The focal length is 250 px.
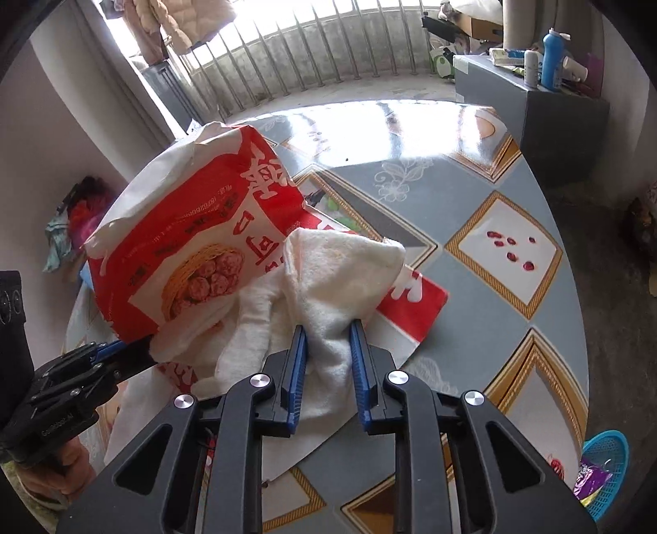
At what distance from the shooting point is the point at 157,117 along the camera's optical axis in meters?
0.798

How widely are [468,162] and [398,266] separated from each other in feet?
0.408

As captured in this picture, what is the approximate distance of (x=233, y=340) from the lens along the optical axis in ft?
0.398

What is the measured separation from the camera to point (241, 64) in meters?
1.442

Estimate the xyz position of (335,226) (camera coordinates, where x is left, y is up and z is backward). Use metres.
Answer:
(-0.007, 0.030, -0.168)

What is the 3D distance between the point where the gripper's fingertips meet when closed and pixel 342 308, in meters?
0.026

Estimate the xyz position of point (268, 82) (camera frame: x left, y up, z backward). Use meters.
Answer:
(0.471, 1.554, -1.618)

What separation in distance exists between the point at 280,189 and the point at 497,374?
0.529 feet

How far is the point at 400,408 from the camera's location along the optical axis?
6.8cm

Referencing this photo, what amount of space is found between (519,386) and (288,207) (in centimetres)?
17.2

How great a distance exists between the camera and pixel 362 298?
11.6 centimetres

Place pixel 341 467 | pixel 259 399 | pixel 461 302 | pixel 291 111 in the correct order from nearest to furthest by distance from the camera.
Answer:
pixel 259 399 < pixel 341 467 < pixel 461 302 < pixel 291 111

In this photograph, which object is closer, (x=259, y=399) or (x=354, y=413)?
(x=259, y=399)

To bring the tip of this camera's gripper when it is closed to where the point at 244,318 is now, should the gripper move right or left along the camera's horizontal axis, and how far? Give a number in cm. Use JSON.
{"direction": "left", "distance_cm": 4.4}

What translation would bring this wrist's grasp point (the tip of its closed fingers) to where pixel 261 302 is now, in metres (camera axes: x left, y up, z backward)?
(0.035, 0.021, -0.001)

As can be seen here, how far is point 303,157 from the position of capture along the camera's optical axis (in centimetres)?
22.2

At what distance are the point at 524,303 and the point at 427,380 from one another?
0.229 feet

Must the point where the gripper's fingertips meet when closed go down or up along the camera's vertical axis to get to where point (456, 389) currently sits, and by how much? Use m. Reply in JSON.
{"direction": "down", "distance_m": 0.019}

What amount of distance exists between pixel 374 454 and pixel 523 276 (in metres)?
0.125

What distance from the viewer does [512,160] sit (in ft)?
0.507

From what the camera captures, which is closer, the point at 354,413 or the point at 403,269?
the point at 354,413

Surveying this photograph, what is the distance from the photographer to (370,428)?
0.215ft

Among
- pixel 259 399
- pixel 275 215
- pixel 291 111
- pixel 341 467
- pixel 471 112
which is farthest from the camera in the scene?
pixel 291 111

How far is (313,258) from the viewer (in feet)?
0.400

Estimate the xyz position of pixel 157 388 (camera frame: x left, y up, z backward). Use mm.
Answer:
(125, -86, -143)

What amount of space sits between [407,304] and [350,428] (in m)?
0.069

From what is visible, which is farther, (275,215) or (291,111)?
(291,111)
